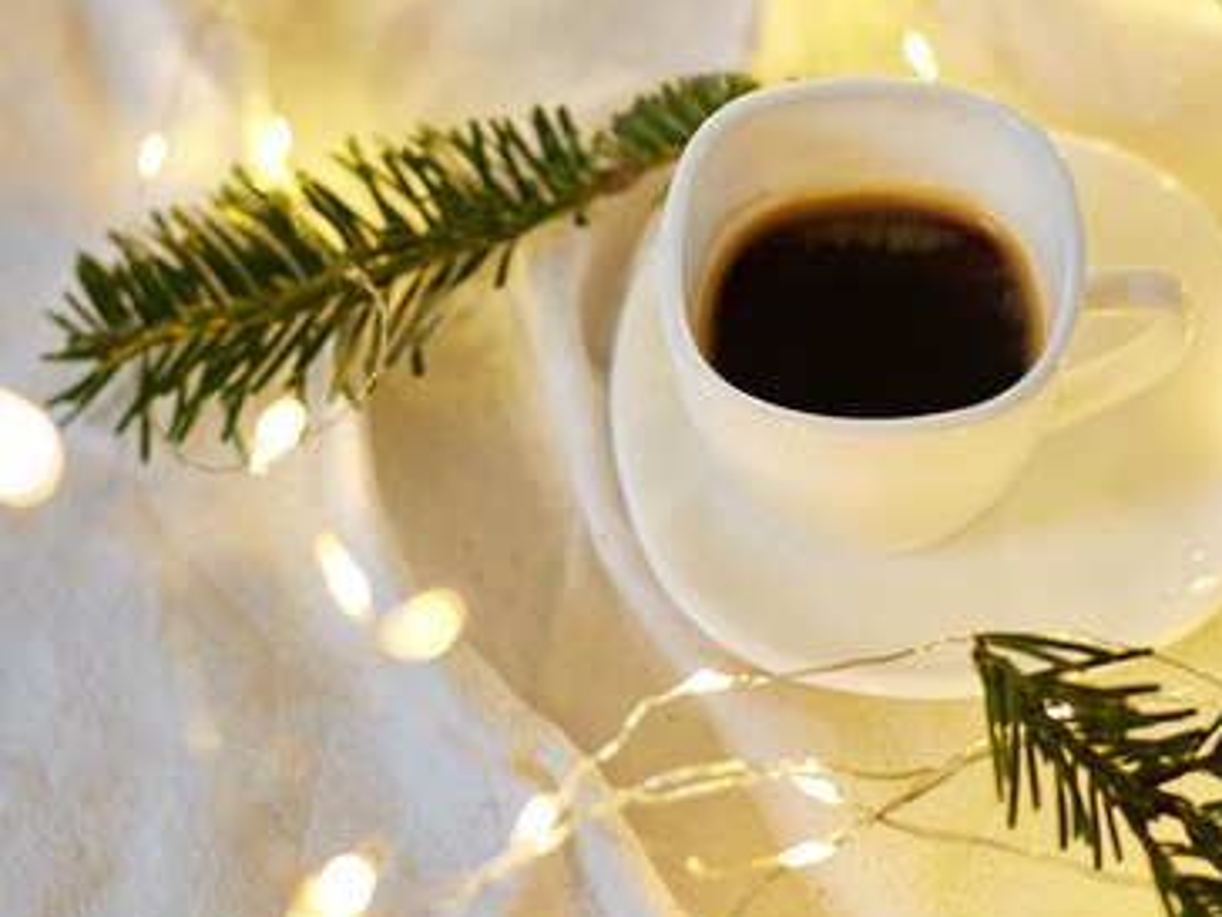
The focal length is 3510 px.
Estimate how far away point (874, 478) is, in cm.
67.1
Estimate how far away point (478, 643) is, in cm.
72.3
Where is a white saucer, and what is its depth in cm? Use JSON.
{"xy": [1062, 522], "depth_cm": 71.1}
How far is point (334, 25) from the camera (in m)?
0.816
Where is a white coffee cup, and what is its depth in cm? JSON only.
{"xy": [951, 172], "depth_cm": 71.6}
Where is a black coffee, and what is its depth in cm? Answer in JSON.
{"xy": [871, 307], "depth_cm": 71.2}
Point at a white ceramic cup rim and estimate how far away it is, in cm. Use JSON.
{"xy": [891, 95], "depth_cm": 71.0}
